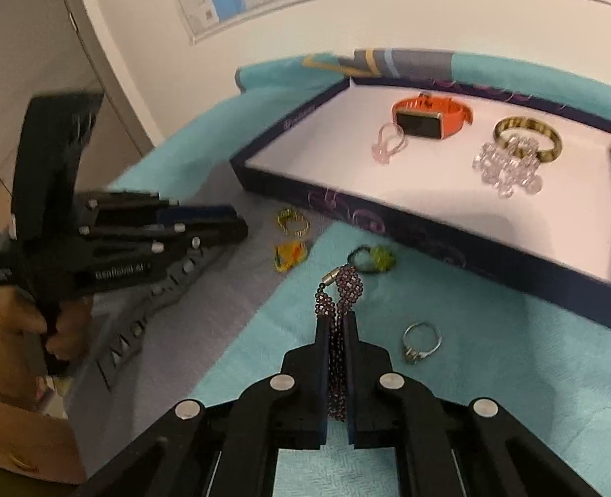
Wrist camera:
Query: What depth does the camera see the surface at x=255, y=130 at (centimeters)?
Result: Approximately 35.0 cm
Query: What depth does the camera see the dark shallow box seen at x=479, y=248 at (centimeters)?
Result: Approximately 12.5 cm
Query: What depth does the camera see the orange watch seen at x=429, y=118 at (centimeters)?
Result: Approximately 21.3 cm
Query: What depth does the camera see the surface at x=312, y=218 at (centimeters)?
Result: Approximately 21.2 cm
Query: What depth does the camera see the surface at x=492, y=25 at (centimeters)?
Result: Approximately 21.4 cm
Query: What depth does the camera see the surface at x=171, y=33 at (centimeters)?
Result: Approximately 62.2 cm
